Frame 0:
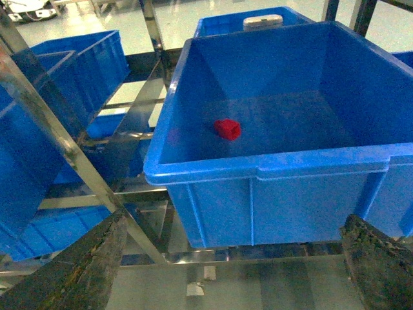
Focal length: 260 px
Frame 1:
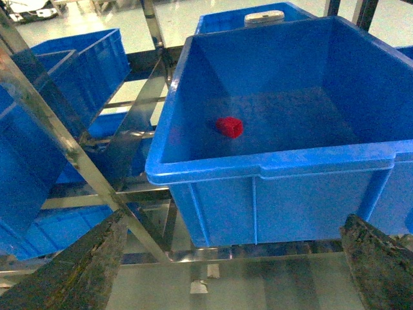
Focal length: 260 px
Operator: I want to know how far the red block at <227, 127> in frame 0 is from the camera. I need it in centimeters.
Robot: About 55.9 cm from the camera.
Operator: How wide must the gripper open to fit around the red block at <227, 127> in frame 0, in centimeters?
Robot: Maybe 6.6 cm.
